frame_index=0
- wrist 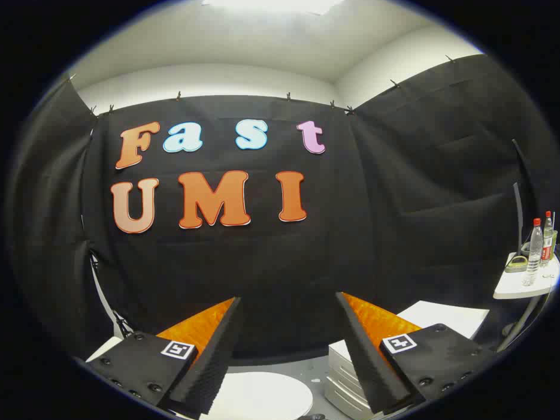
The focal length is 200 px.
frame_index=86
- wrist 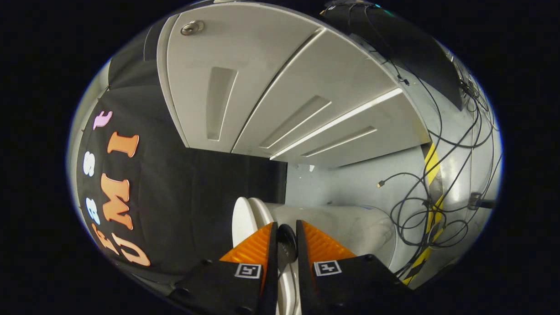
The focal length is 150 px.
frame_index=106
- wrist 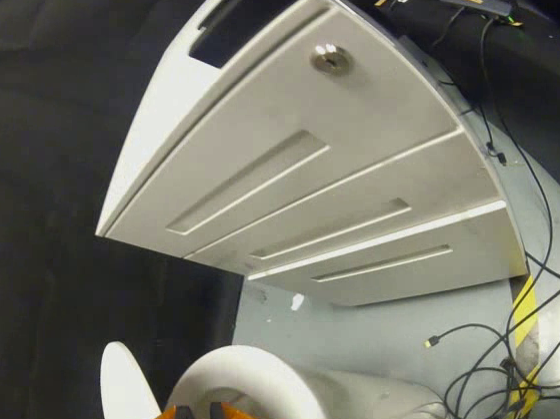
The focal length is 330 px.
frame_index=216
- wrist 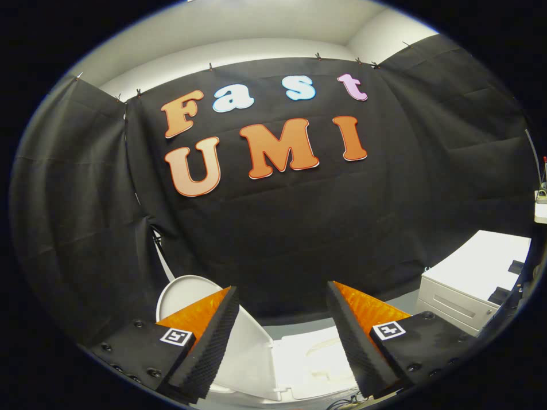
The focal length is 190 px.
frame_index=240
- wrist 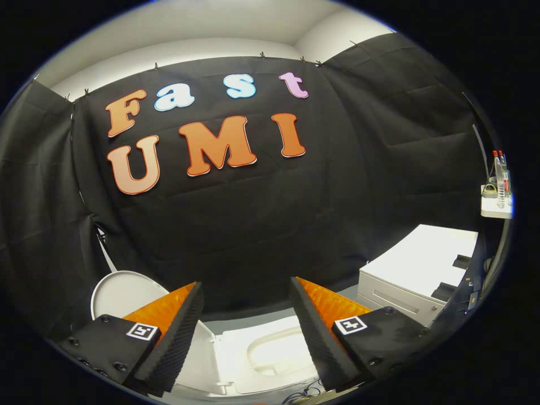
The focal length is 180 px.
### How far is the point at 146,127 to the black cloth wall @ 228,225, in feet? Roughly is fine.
3 feet or so.

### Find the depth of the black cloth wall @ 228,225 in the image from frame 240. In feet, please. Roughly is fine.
It's roughly 3 feet from the lens.

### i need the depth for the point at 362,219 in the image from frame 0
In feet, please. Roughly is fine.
I'd say 4 feet.

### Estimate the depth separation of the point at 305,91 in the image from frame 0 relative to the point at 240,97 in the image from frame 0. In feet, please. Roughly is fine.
Just about 3 feet.

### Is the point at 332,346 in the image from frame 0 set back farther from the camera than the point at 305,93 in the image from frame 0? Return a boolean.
false

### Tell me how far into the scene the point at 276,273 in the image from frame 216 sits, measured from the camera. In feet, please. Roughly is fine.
Estimated at 4 feet.

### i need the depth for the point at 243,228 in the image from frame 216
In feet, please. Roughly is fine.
It's about 3 feet away.

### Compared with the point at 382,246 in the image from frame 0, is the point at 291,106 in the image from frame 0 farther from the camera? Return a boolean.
true

